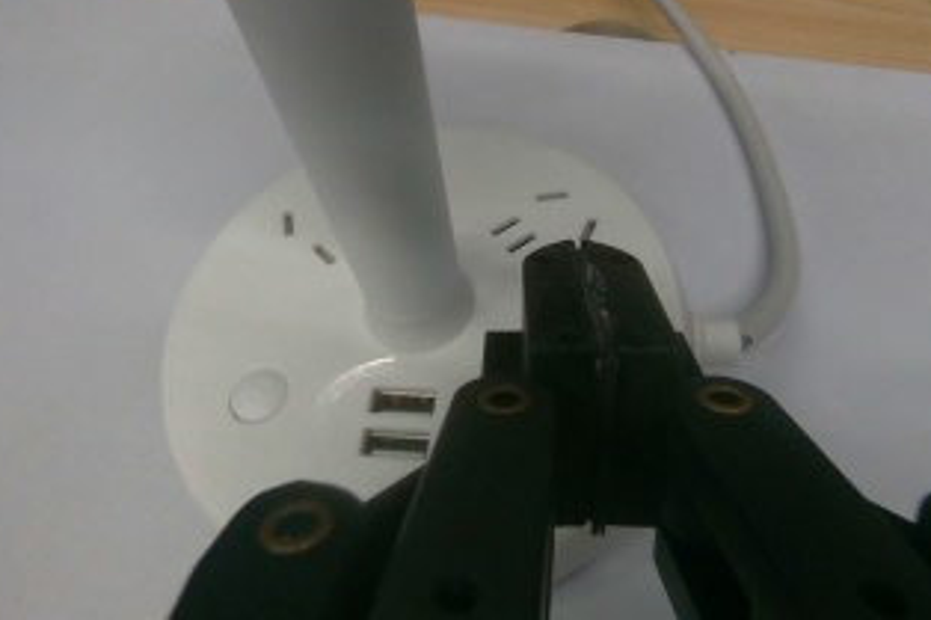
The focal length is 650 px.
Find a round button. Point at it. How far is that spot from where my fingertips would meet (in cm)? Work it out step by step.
Where the fingertips would meet: pixel (562, 301), depth ≈ 11.2 cm
Round button: pixel (256, 398), depth ≈ 13.3 cm
Forward = object depth − fingertip depth = 13.3 − 11.2 = 2.1 cm
Right of the fingertips ≈ -6.2 cm
Down from the fingertips ≈ 2.2 cm
Distance = √(forward² + right² + down²) = √(2.1² + (-6.2)² + 2.2²) = 6.9 cm
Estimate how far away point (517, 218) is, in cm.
15.7
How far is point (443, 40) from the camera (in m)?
0.25
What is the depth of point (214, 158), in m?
0.22
